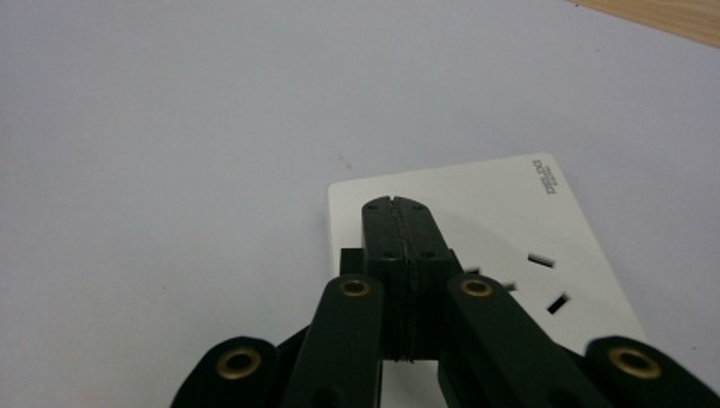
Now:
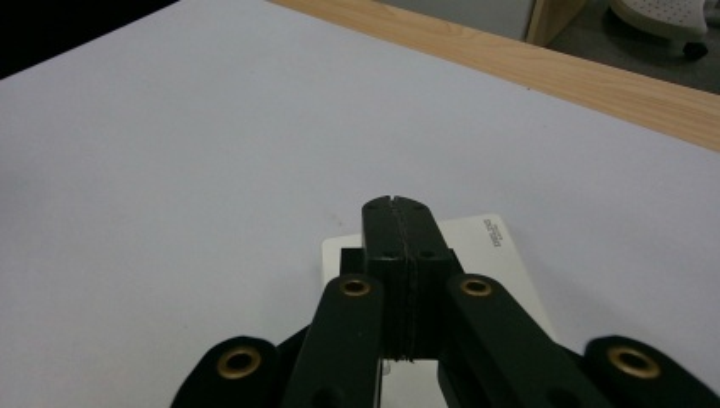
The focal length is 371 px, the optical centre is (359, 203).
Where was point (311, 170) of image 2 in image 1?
[314, 103]
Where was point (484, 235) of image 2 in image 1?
[534, 179]
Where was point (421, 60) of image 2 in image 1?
out of view
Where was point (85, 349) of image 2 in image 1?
[50, 310]
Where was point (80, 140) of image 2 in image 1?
[43, 68]
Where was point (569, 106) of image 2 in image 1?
[630, 25]
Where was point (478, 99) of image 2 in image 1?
[515, 18]
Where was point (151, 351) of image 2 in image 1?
[127, 313]
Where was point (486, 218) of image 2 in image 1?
[535, 158]
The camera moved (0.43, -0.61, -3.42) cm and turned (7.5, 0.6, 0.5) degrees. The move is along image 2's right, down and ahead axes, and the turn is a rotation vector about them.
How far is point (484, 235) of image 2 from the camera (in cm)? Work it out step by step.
Same point in image 1: (534, 179)
Lens distortion: small
Corrected for the turn = (534, 179) rotated by (-7.5, -0.6, -0.5) degrees = (529, 226)
Disparity in x = 529 − 484 = 45 px
Pixels from centre = 529 − 359 = 170 px
Depth = (focal length × move right − pixels from centre × move ahead) / disparity = (371 × 0.43 − 170 × (-3.42)) / 45 = (159.53 − (-581.4)) / 45 = 740.93 / 45 = 16.5 cm
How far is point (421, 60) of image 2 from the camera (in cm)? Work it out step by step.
Same point in image 1: out of view, so can't triangulate
Estimated depth ≈ 30.7 cm
